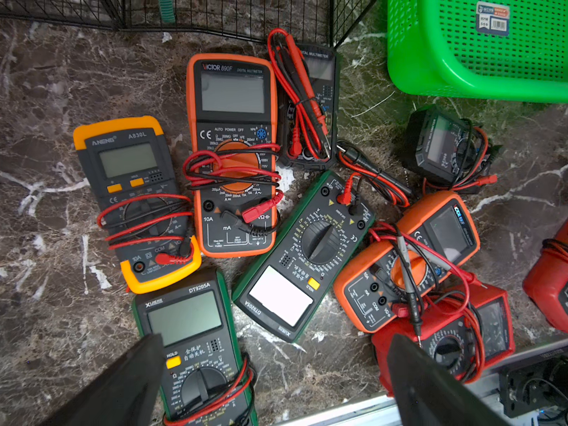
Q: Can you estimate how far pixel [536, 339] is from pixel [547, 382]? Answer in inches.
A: 2
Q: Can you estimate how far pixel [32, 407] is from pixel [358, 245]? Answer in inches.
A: 14
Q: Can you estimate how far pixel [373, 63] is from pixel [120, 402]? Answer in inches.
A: 14
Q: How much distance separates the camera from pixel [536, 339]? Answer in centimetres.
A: 38
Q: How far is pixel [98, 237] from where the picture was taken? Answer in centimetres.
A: 23
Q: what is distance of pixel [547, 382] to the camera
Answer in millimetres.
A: 369
